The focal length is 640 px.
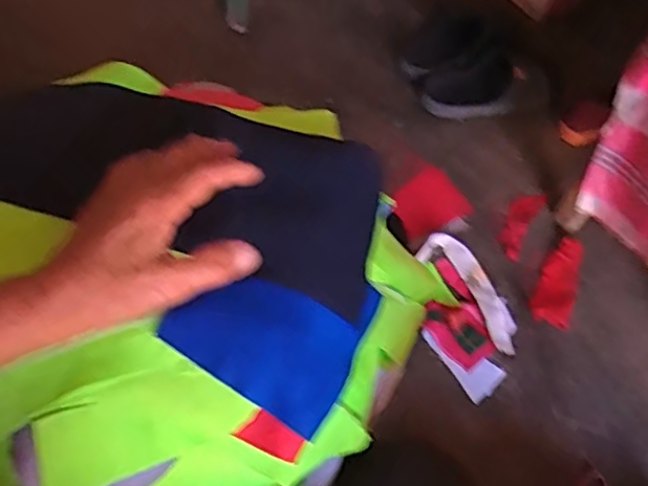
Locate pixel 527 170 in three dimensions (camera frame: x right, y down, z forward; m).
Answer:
(0.343, -0.122, 1.068)

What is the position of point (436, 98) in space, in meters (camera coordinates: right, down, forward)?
(0.203, -0.260, 1.146)

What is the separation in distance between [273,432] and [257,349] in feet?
0.165

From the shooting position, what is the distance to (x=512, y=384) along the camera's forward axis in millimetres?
882

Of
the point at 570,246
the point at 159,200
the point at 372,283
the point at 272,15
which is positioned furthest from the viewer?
the point at 272,15

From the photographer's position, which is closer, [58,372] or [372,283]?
[58,372]

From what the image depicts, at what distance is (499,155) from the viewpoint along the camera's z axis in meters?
1.084

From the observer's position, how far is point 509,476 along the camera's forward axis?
2.691 ft

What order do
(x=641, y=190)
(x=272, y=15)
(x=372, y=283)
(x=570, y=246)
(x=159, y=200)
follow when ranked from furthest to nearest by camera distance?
(x=272, y=15) > (x=570, y=246) > (x=641, y=190) > (x=372, y=283) > (x=159, y=200)

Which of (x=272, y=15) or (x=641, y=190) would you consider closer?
(x=641, y=190)

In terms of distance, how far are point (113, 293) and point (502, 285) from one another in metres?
0.727

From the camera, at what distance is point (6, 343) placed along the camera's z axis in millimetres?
318

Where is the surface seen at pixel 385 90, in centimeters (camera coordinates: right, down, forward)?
(11.1, -27.6, 115.0)

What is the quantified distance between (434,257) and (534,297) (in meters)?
0.157

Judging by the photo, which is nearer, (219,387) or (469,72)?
(219,387)

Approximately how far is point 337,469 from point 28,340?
19.9 centimetres

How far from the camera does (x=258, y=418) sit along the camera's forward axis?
0.381 m

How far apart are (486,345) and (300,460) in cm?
56.6

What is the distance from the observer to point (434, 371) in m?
0.886

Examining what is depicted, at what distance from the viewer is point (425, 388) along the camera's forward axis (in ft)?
2.894

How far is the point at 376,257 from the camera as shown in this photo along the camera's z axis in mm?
452

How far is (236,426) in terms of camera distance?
37.5cm

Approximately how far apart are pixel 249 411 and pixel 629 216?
663mm
